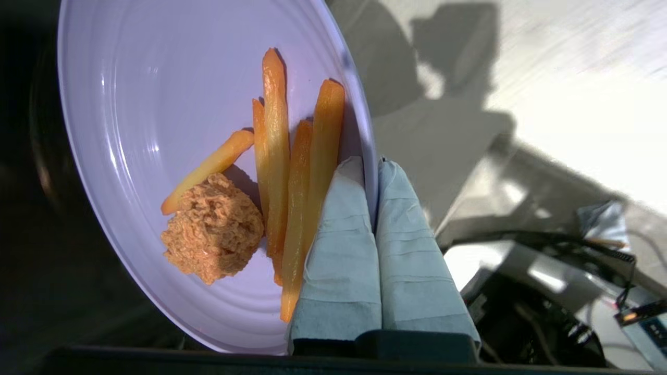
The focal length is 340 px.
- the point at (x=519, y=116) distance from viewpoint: 10 in
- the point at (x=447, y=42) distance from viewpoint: 11 in
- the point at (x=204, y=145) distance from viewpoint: 7 in
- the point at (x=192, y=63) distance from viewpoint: 7 in
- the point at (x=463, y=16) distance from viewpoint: 10 in
